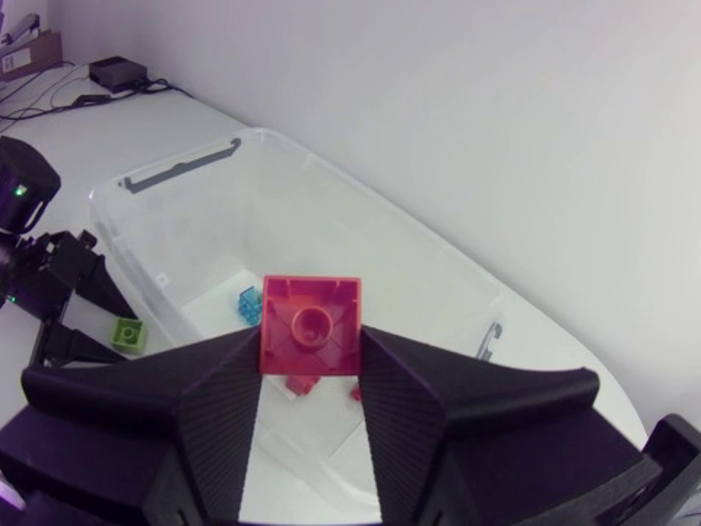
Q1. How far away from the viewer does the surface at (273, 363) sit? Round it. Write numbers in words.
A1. Ten centimetres

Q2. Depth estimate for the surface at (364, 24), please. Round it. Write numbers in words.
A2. Forty-three centimetres

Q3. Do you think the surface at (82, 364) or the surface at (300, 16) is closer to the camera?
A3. The surface at (82, 364)

